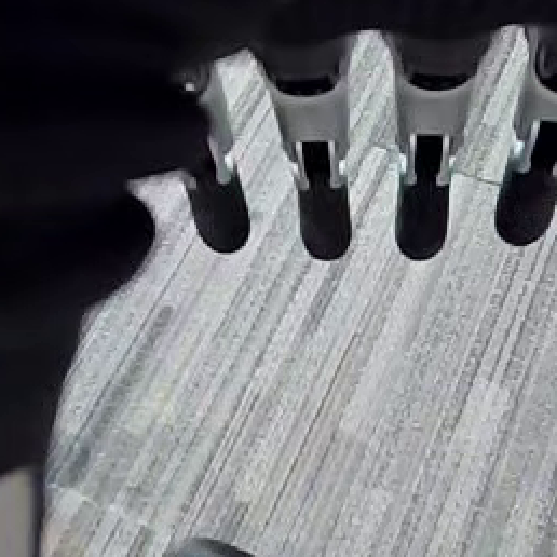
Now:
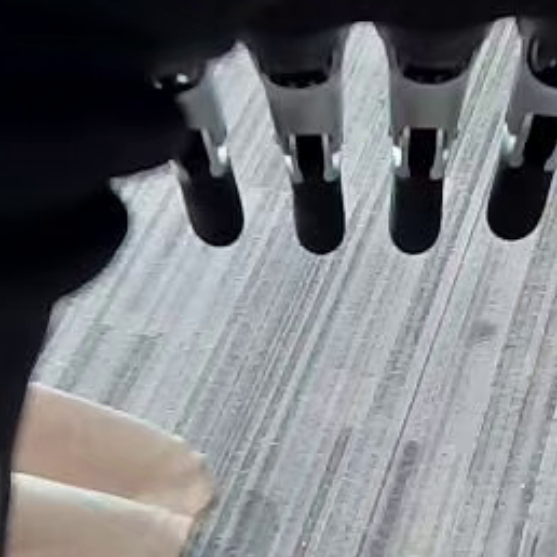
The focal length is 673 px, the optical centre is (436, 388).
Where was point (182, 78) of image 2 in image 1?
hidden
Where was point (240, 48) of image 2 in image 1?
on the gripper
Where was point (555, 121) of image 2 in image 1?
on the gripper
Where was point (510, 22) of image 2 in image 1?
on the gripper
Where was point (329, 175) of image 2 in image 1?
on the gripper
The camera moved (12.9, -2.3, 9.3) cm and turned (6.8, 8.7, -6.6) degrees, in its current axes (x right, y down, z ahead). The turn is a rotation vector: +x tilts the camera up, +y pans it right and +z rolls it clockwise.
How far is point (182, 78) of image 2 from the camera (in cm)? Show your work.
Match in image 1: hidden, so can't triangulate
Depth ≈ 72.6 cm
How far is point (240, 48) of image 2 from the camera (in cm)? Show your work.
Match in image 1: it moves with the camera, so can't triangulate
Depth ≈ 10.2 cm
